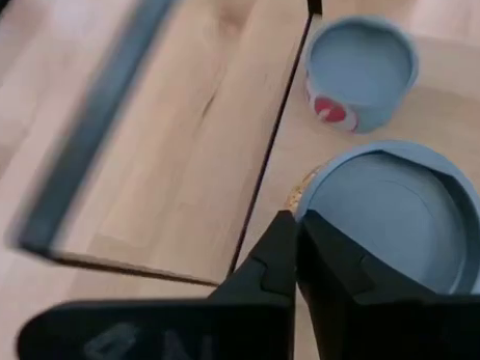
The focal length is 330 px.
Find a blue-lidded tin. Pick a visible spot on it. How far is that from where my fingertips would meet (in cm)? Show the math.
Where the fingertips would meet: at (300, 229), depth ~ 10.9 cm
Blue-lidded tin: at (363, 63), depth ~ 20.2 cm
Ahead = object depth - fingertip depth = 20.2 - 10.9 = 9.3 cm
Right of the fingertips ~ 4.7 cm
Down from the fingertips ~ -8.5 cm
Total distance = sqrt(ahead**2 + right**2 + down**2) = sqrt(9.3**2 + 4.7**2 + (-8.5)**2) = 13.4 cm
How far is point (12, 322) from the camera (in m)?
0.222
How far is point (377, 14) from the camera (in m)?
0.291
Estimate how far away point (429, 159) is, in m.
0.102
